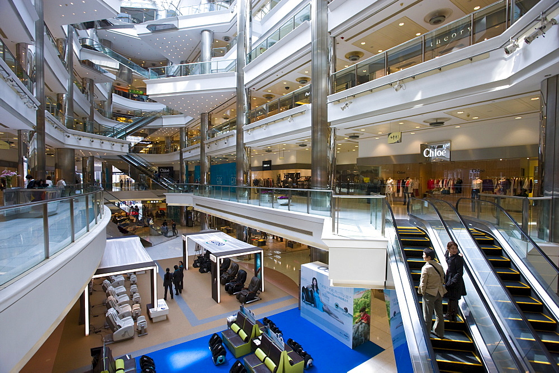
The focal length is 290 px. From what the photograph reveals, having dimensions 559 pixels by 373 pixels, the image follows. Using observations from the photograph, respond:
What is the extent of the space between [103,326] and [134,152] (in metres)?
28.2

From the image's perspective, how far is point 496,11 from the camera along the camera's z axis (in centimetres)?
674

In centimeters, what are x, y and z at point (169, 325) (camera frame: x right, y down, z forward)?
(-363, 459, 967)

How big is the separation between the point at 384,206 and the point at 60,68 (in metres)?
20.0

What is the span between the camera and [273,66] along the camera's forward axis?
586 inches

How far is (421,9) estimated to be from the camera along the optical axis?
9695 millimetres

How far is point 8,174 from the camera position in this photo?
1178 centimetres

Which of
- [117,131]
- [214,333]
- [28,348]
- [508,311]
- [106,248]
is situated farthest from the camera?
[117,131]

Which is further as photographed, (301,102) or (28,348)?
(301,102)

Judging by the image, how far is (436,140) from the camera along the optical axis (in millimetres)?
12594

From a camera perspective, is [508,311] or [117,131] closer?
[508,311]

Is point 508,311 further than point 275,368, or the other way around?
point 275,368

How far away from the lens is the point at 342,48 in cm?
1259

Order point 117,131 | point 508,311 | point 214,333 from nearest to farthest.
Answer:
point 508,311
point 214,333
point 117,131

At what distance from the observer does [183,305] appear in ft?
37.1

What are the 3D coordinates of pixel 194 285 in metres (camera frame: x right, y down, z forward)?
(-3.89, 4.56, 13.52)

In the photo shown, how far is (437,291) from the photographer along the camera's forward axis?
4.65 metres

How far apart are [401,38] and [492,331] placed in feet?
37.0

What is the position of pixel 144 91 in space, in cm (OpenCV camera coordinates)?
(-1883, -1322, 4103)

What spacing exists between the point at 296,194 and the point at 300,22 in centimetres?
815

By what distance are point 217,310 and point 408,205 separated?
7722mm

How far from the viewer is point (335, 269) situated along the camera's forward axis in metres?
6.37

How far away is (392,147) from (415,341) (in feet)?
37.7
